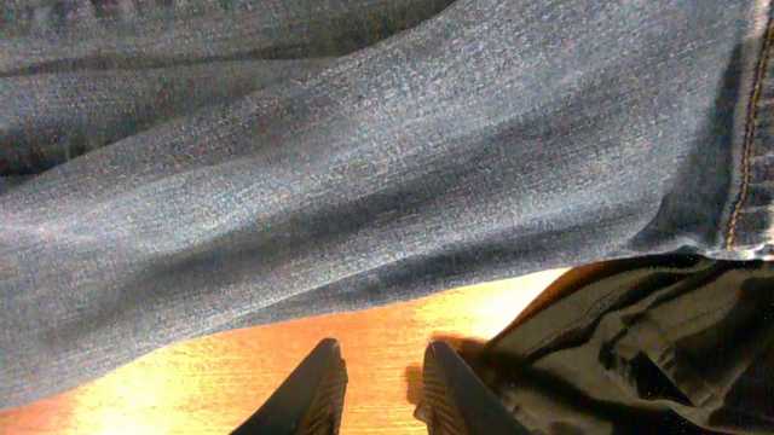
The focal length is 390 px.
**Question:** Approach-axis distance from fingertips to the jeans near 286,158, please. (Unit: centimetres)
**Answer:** ~7.0cm

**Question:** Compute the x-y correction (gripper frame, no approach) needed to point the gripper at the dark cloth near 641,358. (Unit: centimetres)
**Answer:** right: 12.0cm, then down: 6.4cm

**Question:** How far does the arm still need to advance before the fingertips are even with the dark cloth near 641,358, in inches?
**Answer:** ~2.6in

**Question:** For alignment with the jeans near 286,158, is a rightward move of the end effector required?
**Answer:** no

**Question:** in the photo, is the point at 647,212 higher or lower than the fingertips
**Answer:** higher

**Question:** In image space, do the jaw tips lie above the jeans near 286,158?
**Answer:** no

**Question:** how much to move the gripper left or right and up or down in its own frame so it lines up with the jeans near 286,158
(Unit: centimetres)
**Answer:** left: 3.7cm, then up: 3.0cm

